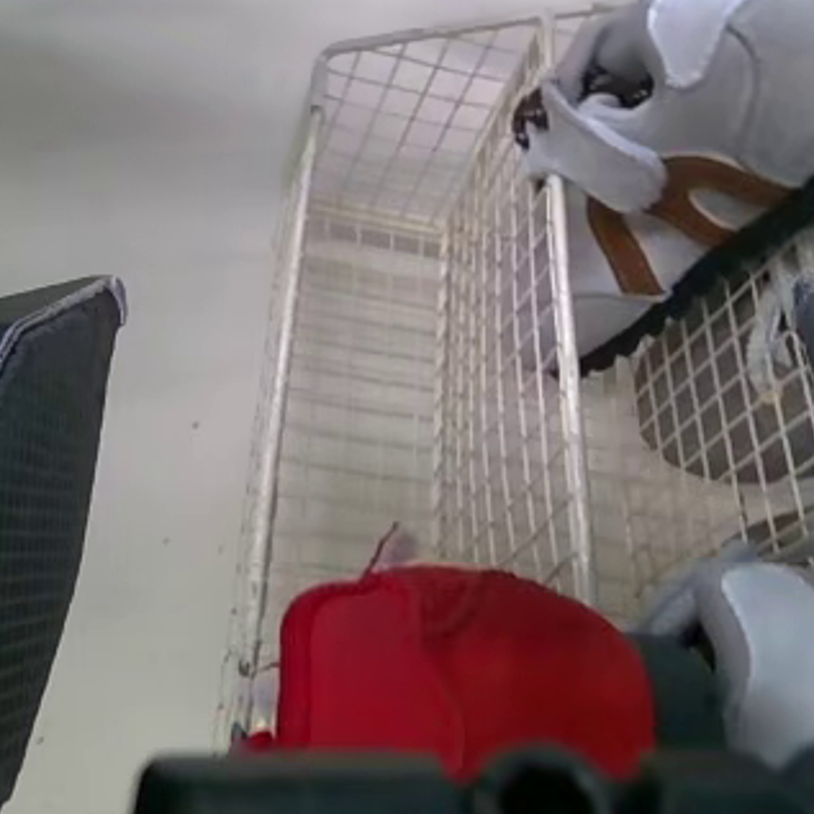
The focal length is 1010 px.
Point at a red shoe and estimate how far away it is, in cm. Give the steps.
Position in the image: (455, 668)
Opposite edges: (281, 647), (652, 696)
Size in pixels = sqrt((652 - 281)^2 + (696 - 647)^2) = 374 px
True size: about 5.9 cm
Distance from the camera = focal length * true size / size in pixels = 1010 * 5.9 / 374 = 15.9 cm
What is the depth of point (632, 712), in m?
0.154
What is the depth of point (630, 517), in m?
0.336
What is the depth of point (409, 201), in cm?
40.1
